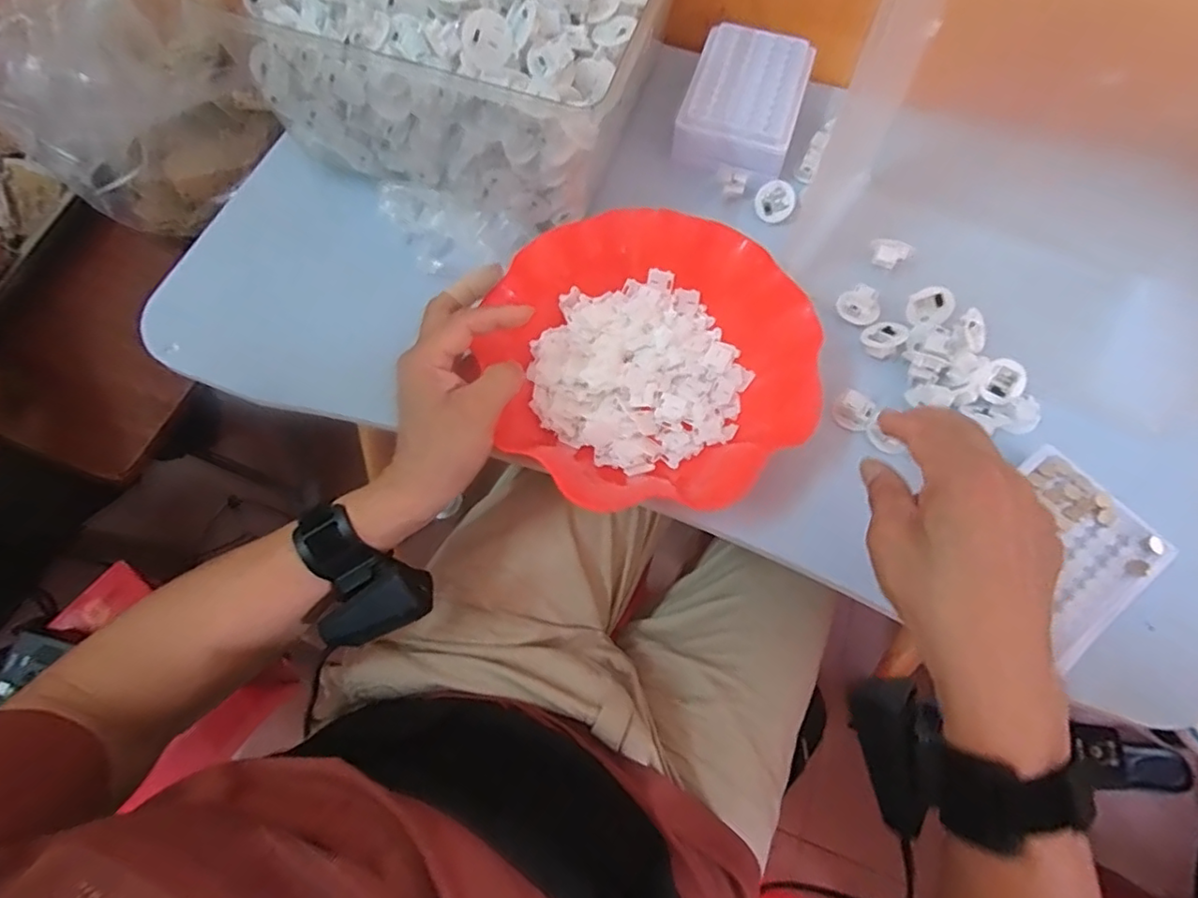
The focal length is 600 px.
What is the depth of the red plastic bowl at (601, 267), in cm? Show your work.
Edge pixels: (471, 344), (823, 344)
Actual size ≈ 24.4 cm
Size in the image = 823 - 471 = 352 px
Distance = focal length × actual size / size in the image = 600 × 24.4 / 352 = 41.6 cm
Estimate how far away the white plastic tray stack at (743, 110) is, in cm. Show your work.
Edge pixels: (757, 28), (715, 170)
Actual size ≈ 13.1 cm
Size in the image = √((757 - 715)² + (170 - 28)²) = 148 px
Distance = focal length × actual size / size in the image = 600 × 13.1 / 148 = 53.1 cm
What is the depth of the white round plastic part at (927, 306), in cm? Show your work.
Edge pixels: (905, 306), (955, 306)
Actual size ≈ 3.8 cm
Size in the image = 955 - 905 = 50 px
Distance = focal length × actual size / size in the image = 600 × 3.8 / 50 = 45.6 cm
